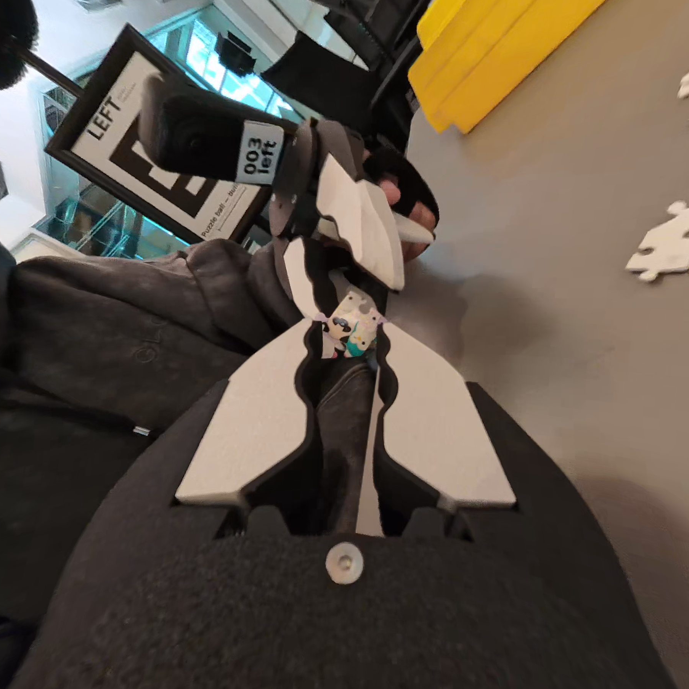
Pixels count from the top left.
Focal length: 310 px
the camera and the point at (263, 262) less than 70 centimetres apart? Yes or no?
Yes.
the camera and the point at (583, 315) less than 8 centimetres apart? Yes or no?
No.
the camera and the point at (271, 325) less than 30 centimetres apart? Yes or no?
No.
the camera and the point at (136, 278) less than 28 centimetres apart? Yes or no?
No.
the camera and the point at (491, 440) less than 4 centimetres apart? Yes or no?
No.
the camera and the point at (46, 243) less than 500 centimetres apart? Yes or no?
Yes.
